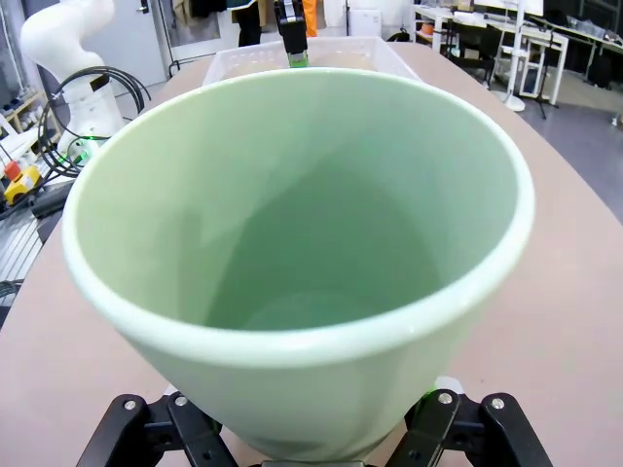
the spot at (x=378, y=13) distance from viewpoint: 10.1 ft
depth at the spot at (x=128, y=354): 0.7 ft
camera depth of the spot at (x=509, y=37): 7.5 ft
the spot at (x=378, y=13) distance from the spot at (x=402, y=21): 1.5 ft
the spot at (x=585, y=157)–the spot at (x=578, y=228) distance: 8.1 ft
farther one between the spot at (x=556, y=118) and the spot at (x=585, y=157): the spot at (x=556, y=118)
